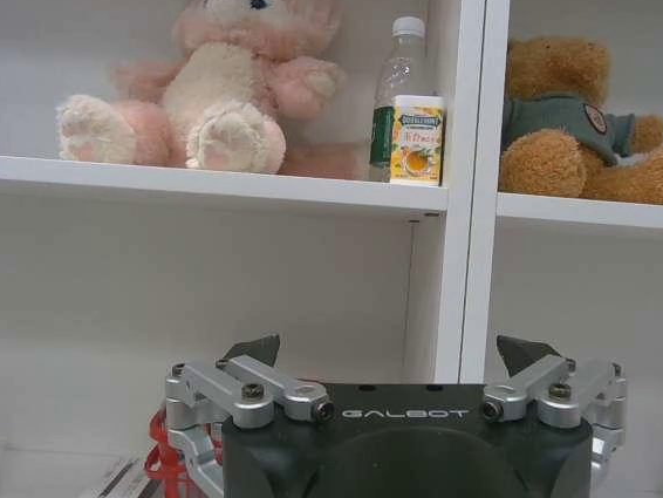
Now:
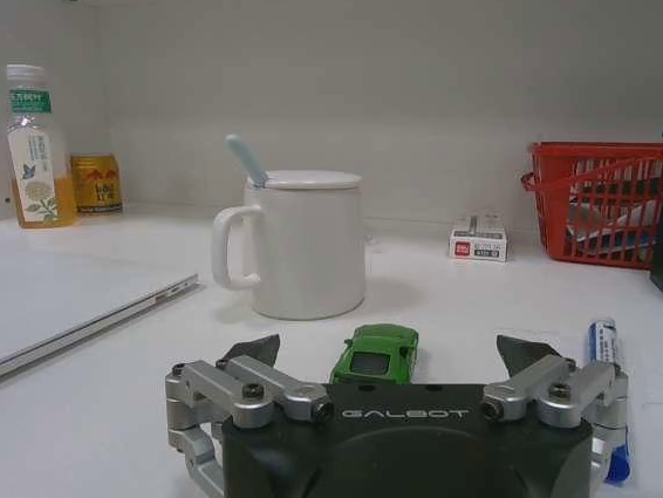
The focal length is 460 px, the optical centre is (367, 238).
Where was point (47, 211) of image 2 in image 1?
out of view
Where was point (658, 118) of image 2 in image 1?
[320, 357]
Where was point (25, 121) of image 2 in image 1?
out of view
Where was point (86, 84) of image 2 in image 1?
out of view
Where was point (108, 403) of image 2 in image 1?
out of view
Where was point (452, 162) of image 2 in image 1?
[125, 390]
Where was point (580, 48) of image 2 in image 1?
[248, 288]
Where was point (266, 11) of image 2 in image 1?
out of view
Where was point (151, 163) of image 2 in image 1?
out of view
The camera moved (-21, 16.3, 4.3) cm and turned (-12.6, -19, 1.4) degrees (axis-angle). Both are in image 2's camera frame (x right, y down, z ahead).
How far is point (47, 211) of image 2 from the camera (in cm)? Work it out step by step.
Match in image 1: out of view, so can't triangulate
Depth by eye ≈ 58.7 cm
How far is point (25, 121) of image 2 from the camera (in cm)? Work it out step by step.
Match in image 1: out of view, so can't triangulate
Depth by eye ≈ 57.0 cm
